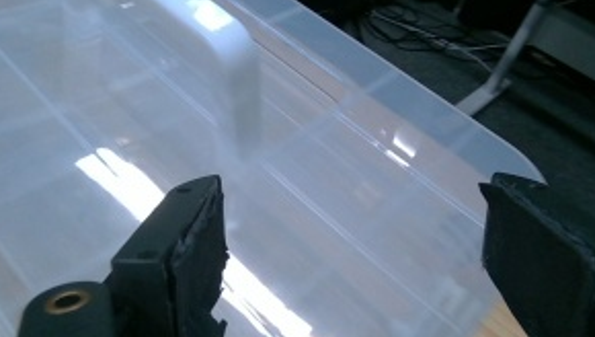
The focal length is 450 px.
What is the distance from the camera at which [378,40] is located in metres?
1.775

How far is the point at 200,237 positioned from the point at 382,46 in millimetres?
1777

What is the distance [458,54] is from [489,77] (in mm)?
160

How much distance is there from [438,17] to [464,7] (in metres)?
0.119

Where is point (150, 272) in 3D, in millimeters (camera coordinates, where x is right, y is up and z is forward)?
(-22, -16, 69)

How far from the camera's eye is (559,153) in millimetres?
1506

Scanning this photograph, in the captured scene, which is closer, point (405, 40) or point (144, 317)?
point (144, 317)

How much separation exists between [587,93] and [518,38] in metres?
0.563

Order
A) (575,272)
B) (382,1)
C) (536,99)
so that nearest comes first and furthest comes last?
1. (575,272)
2. (536,99)
3. (382,1)

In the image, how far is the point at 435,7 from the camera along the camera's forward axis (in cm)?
203.4

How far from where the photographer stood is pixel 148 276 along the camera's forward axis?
0.226 feet

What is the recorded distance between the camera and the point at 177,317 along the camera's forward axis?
7.3 centimetres

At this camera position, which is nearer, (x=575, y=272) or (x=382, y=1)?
(x=575, y=272)

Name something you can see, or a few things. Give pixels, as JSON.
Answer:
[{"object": "handle", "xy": [191, 27]}]

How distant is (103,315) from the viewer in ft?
0.201

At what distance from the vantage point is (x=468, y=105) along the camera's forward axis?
1.546 meters

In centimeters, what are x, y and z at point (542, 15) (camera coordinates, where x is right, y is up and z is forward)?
(79.0, 49.2, 139.8)

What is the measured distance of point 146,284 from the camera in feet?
0.227
